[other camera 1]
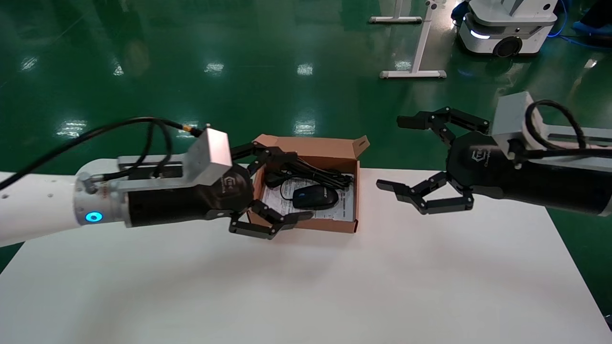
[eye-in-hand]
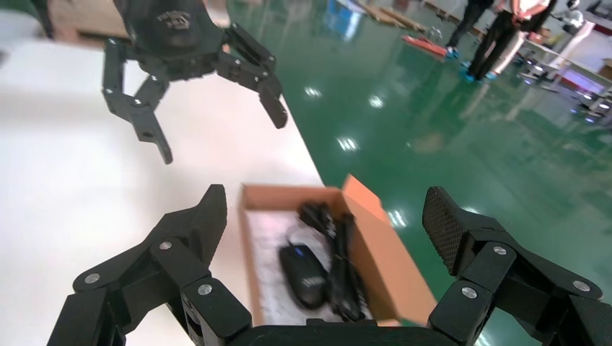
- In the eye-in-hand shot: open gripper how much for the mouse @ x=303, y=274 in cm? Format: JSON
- {"estimate_cm": 5.6}
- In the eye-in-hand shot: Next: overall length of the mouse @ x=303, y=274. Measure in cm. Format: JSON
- {"estimate_cm": 9.7}
